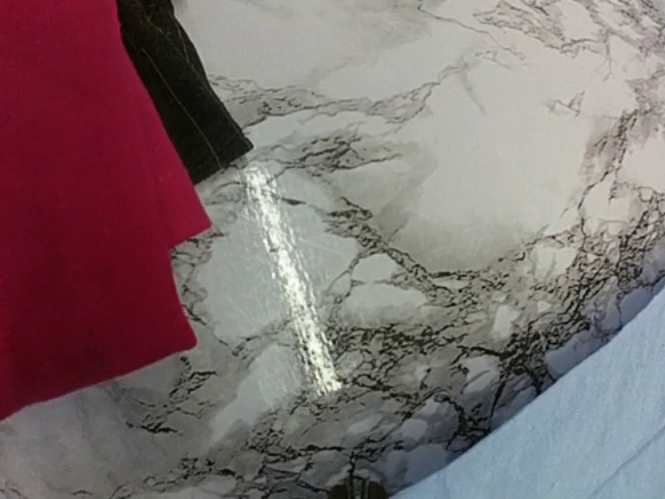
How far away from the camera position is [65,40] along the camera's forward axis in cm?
7.7

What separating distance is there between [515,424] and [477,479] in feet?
0.092

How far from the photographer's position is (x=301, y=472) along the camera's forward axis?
0.483 feet

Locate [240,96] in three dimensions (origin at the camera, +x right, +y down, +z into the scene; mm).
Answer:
(-34, -57, 159)

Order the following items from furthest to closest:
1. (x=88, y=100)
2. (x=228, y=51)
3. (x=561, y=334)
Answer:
(x=561, y=334) > (x=228, y=51) > (x=88, y=100)

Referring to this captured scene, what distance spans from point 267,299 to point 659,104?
0.275 m

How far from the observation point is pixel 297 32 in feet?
0.552

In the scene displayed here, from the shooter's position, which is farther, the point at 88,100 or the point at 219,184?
the point at 219,184

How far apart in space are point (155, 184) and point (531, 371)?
16.6 cm

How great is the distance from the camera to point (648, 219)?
213 mm

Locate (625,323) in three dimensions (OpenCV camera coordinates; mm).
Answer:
(153, 37, 198)

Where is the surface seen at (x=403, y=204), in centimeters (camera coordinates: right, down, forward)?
(2.7, -1.7, 17.1)

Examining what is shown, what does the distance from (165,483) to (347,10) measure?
199 millimetres

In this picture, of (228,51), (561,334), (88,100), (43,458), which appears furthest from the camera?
(561,334)

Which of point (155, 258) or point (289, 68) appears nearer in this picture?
point (155, 258)

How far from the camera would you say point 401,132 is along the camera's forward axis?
175mm

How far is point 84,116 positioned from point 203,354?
3.55 inches

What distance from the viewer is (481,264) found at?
0.177 meters

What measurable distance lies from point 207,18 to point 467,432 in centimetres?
19.6

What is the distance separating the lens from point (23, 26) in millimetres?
73

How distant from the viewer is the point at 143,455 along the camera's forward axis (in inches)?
5.27

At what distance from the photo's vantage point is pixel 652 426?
7.49 inches

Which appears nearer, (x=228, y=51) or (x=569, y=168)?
(x=228, y=51)
